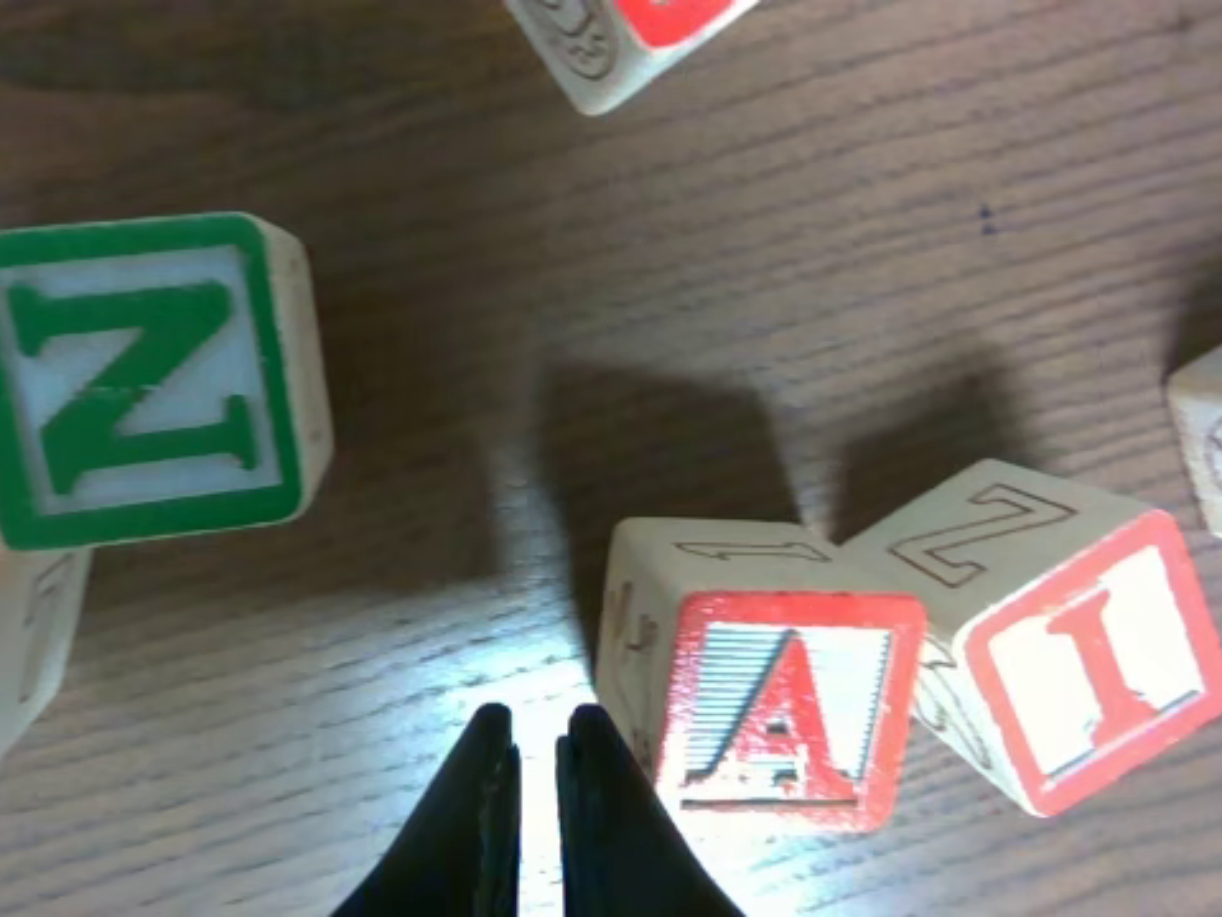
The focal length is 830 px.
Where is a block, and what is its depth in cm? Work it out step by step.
Position in the image: (128, 327)
Endpoints: (118, 222), (156, 536)
Apparent span = sqrt((156 - 118)^2 + (536 - 222)^2) = 316 px
True span ≈ 2.9 cm
Distance from the camera = focal length * true span / apparent span = 830 * 2.9 / 316 = 7.6 cm
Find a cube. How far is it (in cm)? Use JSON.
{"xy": [1073, 671], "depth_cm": 9.8}
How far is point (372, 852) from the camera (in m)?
0.12
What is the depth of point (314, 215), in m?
0.10
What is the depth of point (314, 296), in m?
0.10
